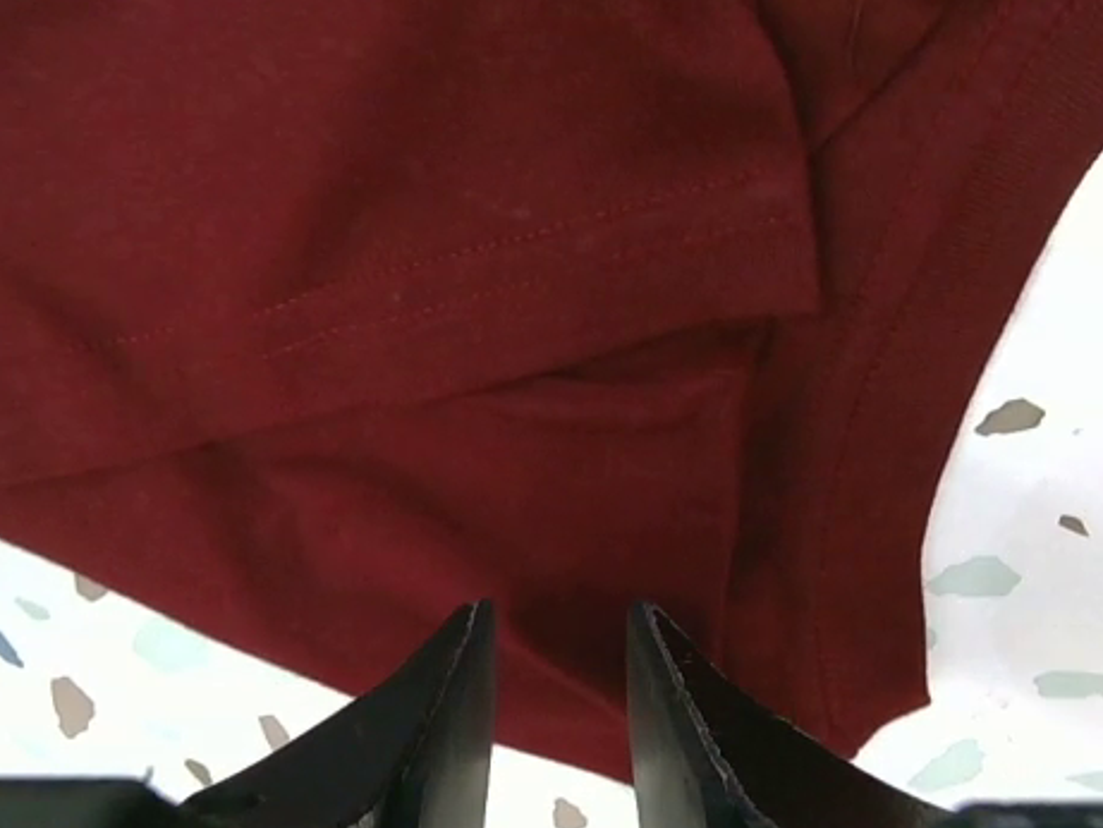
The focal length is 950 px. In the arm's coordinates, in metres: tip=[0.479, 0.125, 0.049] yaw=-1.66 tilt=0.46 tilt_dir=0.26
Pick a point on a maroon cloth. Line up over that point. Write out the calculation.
Maroon cloth: at (333, 281)
Where the gripper would land: (580, 555)
Gap right in the image ~ -0.040 m
Gap up in the image ~ 0.048 m
Image right, in the arm's axes = (cos(yaw), sin(yaw)) = (cos(-1.66), sin(-1.66)) = (-0.089, -0.996)
Image up, in the arm's axes = (-sin(yaw), cos(yaw)) = (0.996, -0.089)
Move = gap right * image right + gap up * image up = -0.040 * (-0.089, -0.996) + 0.048 * (0.996, -0.089) = (0.051, 0.036) m
Goal = tip + move = (0.479, 0.125) + (0.051, 0.036) = (0.530, 0.161) m
Distance to move = sqrt(0.051**2 + 0.036**2) = 0.062 m
Lined up before moving (within 0.02 m)? 0.062 >= 0.02, so no
